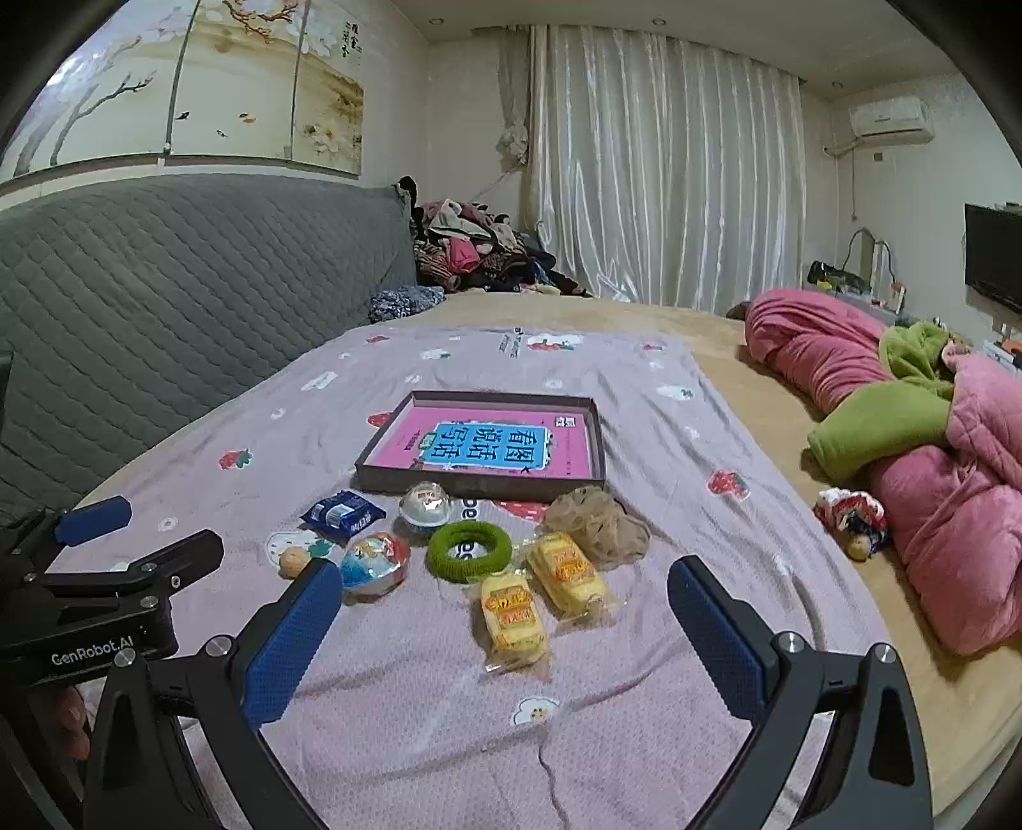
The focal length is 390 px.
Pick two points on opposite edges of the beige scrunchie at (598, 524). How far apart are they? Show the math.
Actual size ≈ 10.5 cm
Opposite edges: (554, 501), (645, 554)
Size in pixels = √((645 - 554)² + (554 - 501)²) = 105 px
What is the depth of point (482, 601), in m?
0.285
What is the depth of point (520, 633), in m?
0.254
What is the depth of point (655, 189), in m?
2.155
